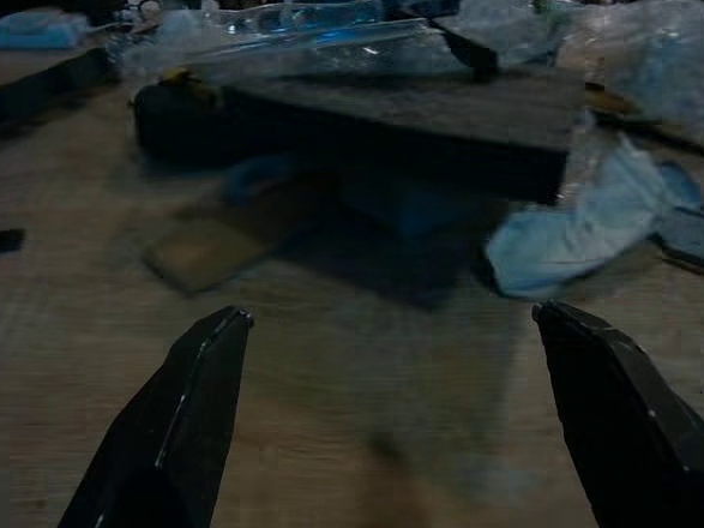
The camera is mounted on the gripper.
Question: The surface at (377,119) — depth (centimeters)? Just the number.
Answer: 18.7

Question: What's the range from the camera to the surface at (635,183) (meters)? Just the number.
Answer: 0.235

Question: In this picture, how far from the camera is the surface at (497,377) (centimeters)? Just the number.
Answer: 17.0

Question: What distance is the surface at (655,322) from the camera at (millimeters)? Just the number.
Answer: 195

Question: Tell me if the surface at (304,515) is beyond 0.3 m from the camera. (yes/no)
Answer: No.

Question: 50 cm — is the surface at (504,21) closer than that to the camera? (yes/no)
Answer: Yes.

